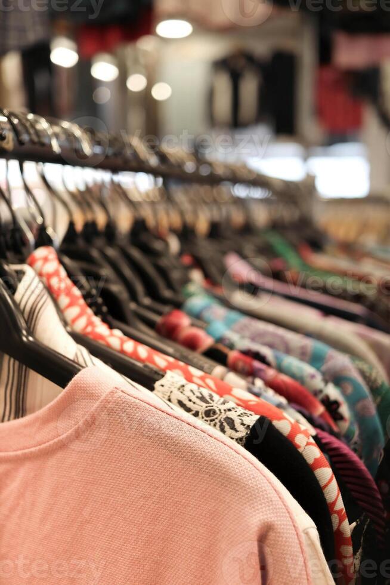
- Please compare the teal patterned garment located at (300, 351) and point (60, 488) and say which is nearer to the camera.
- That's point (60, 488).
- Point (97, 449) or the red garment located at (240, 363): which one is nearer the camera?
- Point (97, 449) is closer.
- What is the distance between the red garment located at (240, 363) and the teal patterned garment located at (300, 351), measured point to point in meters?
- Roughly 0.109 metres.
